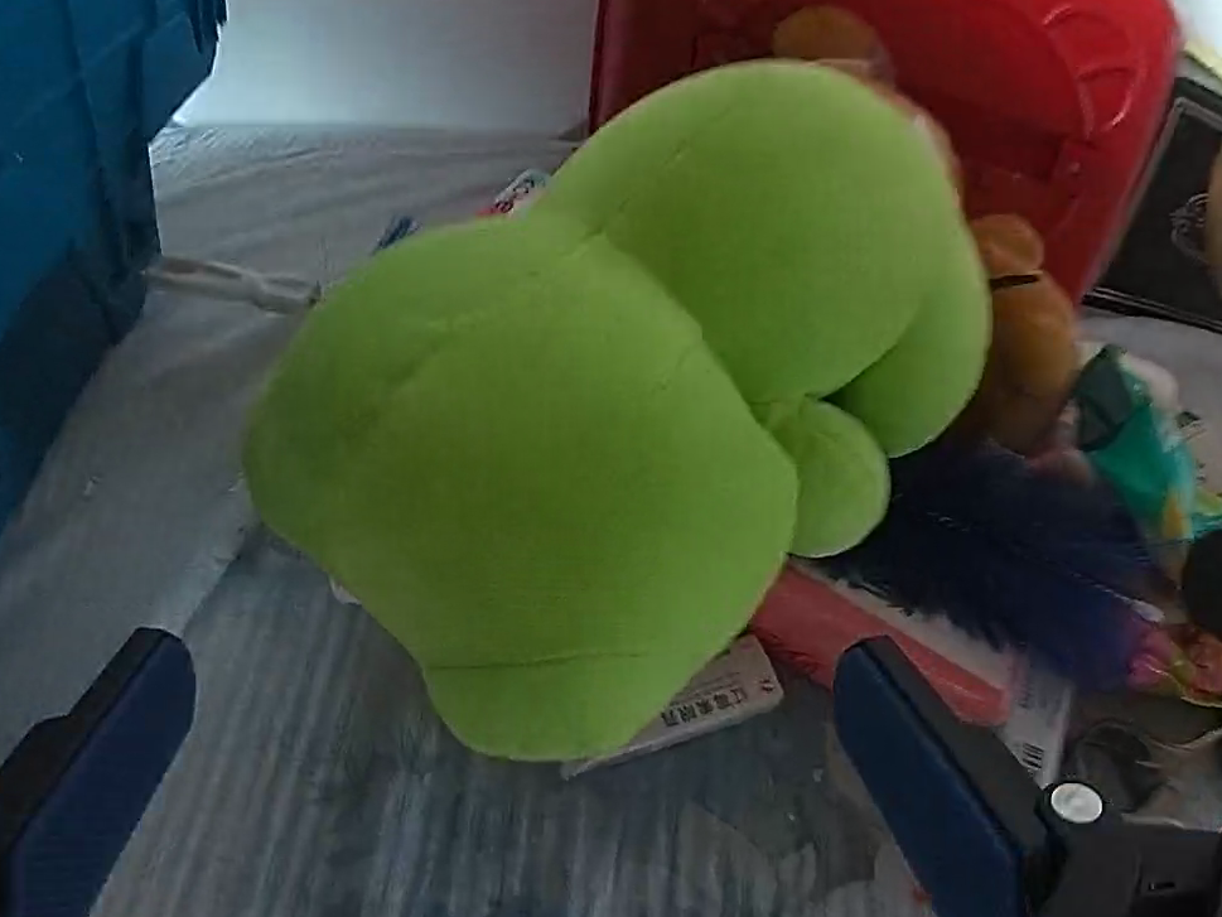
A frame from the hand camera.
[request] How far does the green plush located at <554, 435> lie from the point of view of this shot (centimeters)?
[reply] The depth is 14.8 cm.
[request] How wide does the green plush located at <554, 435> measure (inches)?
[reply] Maybe 3.9 in.
